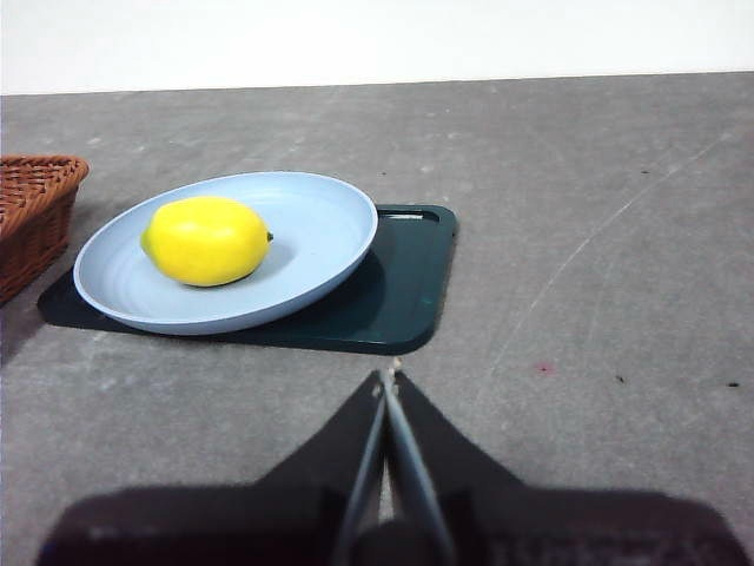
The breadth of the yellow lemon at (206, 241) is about 7.6 cm.
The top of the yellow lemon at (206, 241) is 6.2 cm above the table.
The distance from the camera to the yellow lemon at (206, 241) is 31.6 cm.
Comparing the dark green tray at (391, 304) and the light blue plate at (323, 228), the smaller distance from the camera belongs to the dark green tray.
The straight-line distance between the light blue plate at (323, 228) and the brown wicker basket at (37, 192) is 19.3 cm.
